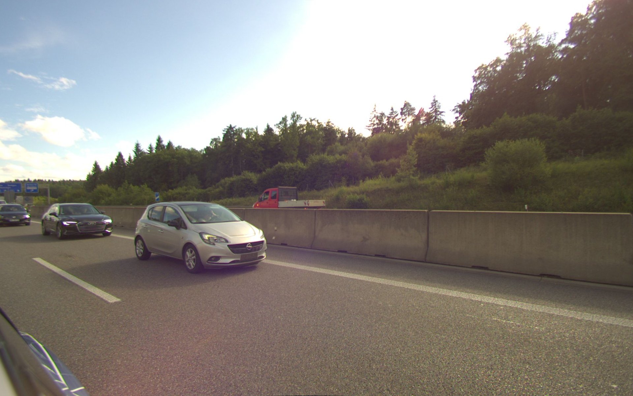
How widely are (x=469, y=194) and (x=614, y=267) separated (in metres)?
24.4

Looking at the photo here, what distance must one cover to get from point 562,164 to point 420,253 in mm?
26592

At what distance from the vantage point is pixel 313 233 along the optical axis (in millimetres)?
9942

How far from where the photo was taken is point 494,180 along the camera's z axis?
86.3ft

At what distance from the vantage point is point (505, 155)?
26134 millimetres

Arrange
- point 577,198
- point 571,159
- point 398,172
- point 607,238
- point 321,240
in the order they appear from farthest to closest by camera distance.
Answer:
1. point 398,172
2. point 571,159
3. point 577,198
4. point 321,240
5. point 607,238

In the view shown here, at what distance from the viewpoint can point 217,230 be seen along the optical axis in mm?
6914

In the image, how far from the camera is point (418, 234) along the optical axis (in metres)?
7.78

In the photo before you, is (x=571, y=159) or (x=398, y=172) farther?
(x=398, y=172)

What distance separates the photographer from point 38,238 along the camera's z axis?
49.0ft

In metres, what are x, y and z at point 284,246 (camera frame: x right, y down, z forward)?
(-0.89, 1.54, 10.63)

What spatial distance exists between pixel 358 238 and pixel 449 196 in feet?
73.4

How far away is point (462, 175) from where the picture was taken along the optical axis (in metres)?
30.3

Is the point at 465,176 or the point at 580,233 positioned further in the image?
the point at 465,176

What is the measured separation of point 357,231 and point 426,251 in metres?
1.97

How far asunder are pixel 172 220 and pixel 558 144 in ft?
116

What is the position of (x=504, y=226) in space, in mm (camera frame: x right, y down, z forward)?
(3875, 584, 6618)

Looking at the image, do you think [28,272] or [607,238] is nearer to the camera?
[607,238]

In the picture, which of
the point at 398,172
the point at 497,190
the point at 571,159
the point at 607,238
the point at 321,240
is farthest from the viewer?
the point at 398,172

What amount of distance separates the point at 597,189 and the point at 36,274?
29319 millimetres

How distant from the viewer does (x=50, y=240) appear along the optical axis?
1378 centimetres

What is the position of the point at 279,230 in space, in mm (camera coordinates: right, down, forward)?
(-1086, 1090, 10935)

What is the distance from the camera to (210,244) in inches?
260
